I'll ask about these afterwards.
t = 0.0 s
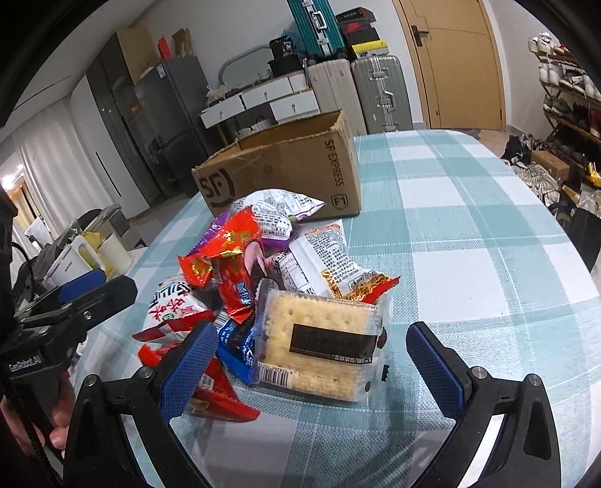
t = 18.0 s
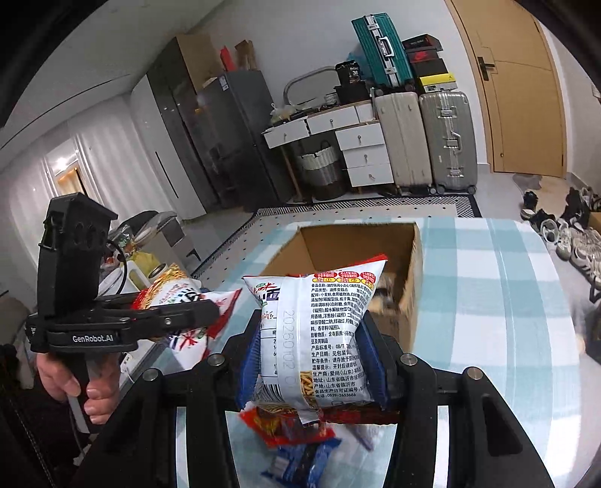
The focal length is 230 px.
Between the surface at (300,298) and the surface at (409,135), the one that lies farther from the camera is the surface at (409,135).
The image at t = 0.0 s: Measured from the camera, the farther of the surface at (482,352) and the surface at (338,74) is the surface at (338,74).
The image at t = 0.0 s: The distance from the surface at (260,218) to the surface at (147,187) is 2.93 meters.
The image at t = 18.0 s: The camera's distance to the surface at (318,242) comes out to 0.39 meters.
